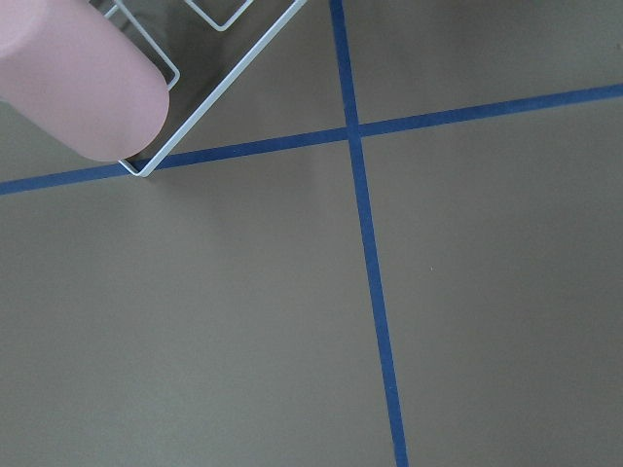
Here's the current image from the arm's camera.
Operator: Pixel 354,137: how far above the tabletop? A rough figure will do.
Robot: Around 0 cm
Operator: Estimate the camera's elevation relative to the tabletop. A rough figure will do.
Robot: Around 36 cm
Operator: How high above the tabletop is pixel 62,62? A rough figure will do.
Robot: Around 14 cm
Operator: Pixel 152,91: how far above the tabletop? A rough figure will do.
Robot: Around 8 cm
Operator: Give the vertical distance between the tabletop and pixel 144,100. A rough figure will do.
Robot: Around 9 cm
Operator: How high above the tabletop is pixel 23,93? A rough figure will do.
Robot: Around 14 cm
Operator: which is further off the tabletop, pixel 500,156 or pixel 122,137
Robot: Pixel 122,137
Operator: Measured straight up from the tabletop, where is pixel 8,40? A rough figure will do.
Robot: Around 16 cm
